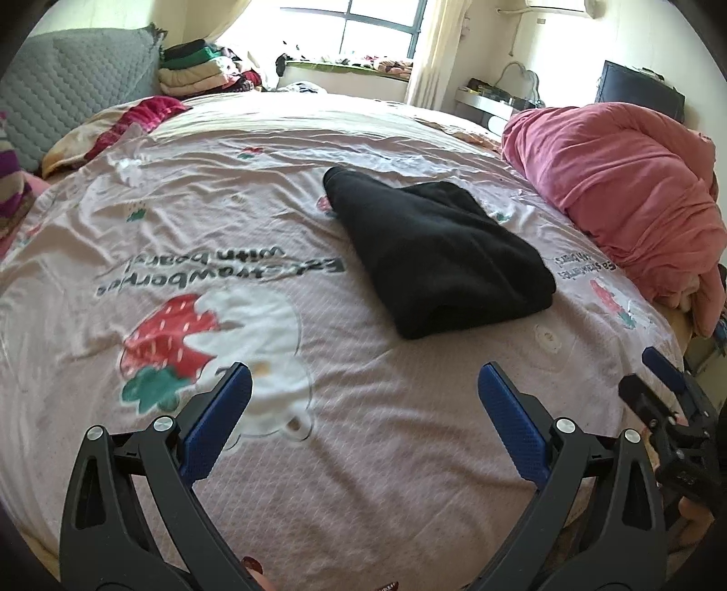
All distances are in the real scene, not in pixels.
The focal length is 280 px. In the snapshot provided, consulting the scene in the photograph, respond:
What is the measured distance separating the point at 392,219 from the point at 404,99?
303.2 cm

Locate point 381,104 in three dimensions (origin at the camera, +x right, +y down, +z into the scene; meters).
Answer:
(0.104, -1.048, 1.333)

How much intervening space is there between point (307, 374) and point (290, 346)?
0.089 feet

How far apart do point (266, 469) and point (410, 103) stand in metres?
3.106

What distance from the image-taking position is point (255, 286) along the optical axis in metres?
0.238

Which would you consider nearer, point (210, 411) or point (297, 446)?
point (210, 411)

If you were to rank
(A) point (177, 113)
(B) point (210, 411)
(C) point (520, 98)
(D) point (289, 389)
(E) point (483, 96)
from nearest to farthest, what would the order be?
(B) point (210, 411) → (D) point (289, 389) → (A) point (177, 113) → (C) point (520, 98) → (E) point (483, 96)

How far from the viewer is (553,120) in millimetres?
537

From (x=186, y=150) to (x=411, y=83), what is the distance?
2.726 metres

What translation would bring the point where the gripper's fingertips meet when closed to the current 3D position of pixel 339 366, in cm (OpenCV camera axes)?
(-1.6, 1.9, 5.9)

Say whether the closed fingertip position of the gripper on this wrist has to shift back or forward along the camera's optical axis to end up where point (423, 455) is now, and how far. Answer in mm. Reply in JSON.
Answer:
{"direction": "forward", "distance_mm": 20}

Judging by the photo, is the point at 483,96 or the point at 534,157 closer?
the point at 534,157

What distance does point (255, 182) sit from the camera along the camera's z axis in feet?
1.272

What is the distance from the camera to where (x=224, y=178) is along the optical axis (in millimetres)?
379

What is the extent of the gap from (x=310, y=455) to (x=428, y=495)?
7.5cm

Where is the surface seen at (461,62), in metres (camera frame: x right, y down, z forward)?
(1.088, -2.507, 2.178)

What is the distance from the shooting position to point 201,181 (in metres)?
0.368

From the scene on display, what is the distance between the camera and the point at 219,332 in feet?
0.630

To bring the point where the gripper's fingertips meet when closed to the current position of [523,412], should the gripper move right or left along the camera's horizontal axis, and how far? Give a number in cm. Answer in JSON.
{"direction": "right", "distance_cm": 5.3}

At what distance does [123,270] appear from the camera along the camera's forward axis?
0.699 ft

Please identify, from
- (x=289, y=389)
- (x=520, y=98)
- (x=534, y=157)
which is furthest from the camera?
(x=520, y=98)

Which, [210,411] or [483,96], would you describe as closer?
[210,411]

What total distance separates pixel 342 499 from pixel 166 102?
4.224 feet

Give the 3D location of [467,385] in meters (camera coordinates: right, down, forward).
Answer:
(0.079, 0.072, 0.193)

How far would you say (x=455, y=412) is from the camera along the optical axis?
0.576 ft

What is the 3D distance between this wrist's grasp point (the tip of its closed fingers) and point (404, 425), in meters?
0.067

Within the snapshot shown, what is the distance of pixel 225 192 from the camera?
0.358 metres
